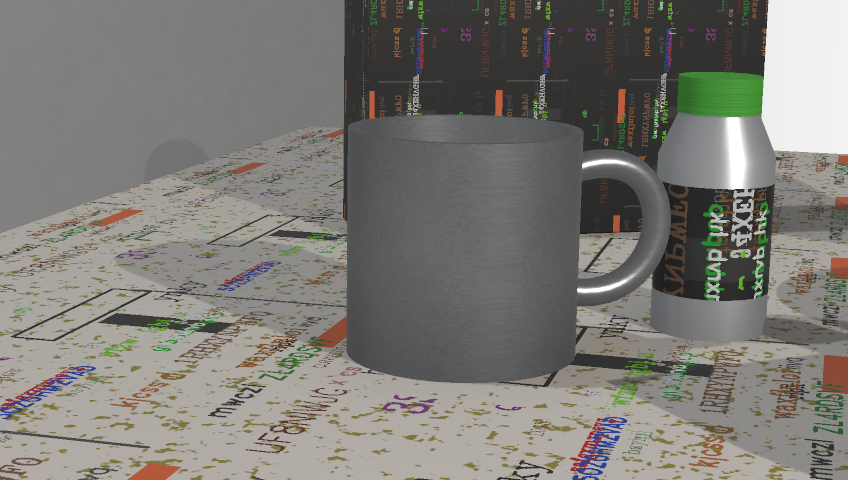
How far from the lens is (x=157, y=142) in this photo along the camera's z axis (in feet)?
13.239

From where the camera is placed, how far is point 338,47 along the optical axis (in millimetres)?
4525

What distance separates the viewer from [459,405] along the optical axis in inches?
18.71

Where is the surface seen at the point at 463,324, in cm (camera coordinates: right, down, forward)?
(1.3, 2.7, 49.5)

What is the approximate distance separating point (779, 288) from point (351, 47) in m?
0.236

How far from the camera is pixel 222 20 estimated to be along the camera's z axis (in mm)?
4155

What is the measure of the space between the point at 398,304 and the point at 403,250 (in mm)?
18

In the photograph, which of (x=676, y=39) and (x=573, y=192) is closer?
(x=573, y=192)

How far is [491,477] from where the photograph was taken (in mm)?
413

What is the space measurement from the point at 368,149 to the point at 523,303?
0.070 m

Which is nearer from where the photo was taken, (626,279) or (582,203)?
(626,279)

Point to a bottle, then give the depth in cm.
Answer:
(716,211), 54.6 cm

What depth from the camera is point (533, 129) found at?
0.549m

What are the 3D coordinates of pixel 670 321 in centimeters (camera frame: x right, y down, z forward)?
(8.9, 2.9, 56.1)

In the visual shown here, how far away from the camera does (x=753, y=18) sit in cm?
74.8

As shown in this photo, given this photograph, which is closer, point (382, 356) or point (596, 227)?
point (382, 356)

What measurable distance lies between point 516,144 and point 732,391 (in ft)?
0.343

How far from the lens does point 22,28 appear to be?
3.661m
